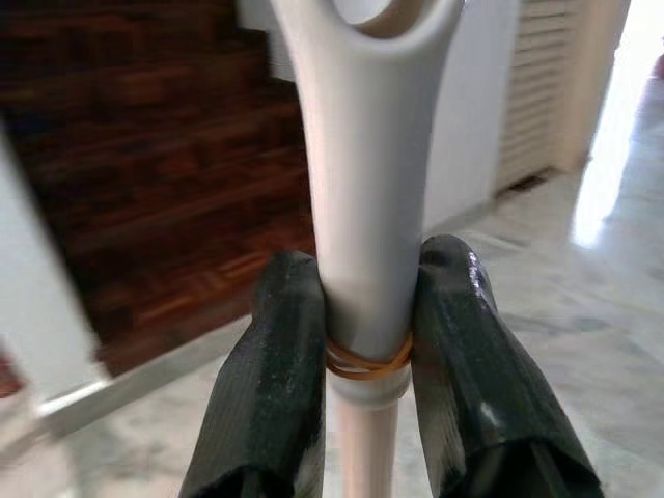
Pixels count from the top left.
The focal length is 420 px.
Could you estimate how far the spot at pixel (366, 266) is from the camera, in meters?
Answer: Close to 0.08 meters.
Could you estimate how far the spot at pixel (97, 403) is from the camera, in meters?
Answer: Close to 0.93 meters.
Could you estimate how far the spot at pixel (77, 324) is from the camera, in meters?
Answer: Close to 0.86 meters.
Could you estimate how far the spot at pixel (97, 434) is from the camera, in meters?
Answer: Close to 0.92 meters.
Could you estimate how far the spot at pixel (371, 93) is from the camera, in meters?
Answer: Close to 0.06 meters.
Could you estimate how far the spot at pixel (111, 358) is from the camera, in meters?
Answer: Close to 0.92 meters.
